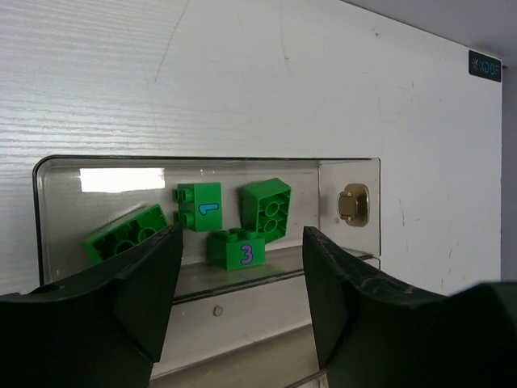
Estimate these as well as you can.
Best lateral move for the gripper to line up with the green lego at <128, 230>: left.
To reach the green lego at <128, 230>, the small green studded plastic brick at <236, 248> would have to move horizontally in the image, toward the left.
